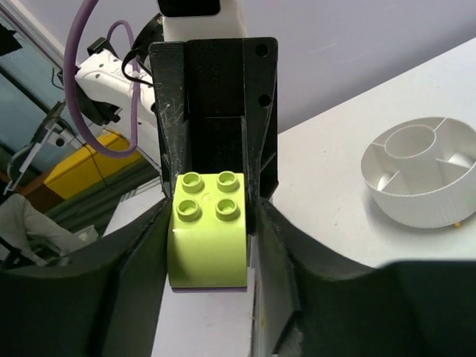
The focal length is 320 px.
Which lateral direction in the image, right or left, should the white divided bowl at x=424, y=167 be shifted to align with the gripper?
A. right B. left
B.
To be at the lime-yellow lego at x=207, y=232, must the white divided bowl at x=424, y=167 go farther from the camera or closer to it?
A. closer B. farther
A.
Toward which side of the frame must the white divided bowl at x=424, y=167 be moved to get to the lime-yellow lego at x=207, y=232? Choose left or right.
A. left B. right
A.
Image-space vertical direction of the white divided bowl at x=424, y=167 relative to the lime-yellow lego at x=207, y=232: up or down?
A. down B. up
B.
